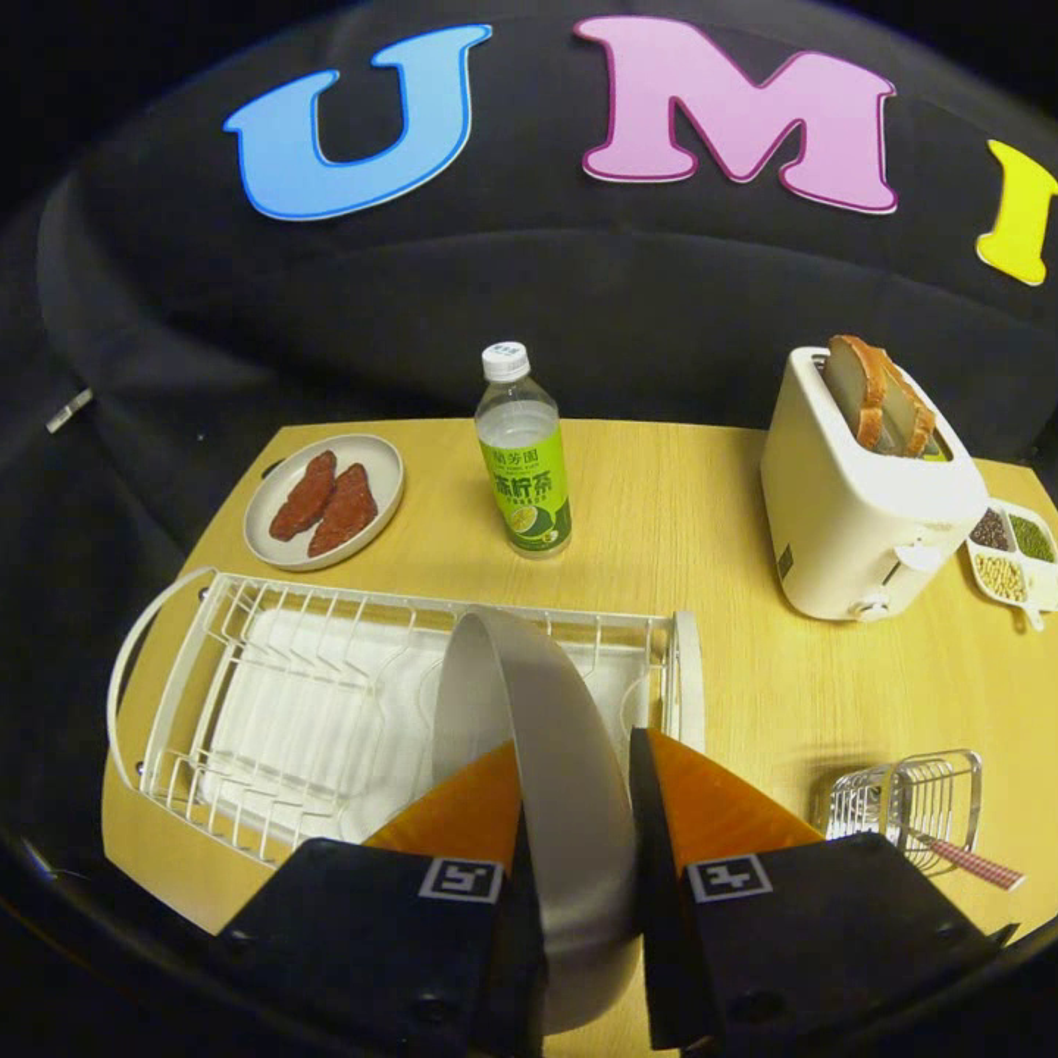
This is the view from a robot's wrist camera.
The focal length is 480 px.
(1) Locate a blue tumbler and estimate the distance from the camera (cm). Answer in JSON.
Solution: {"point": null, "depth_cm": null}
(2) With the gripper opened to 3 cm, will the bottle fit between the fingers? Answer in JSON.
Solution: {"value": false}
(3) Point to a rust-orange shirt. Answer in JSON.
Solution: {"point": null}
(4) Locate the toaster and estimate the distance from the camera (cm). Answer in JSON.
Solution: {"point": [861, 500], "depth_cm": 26.4}
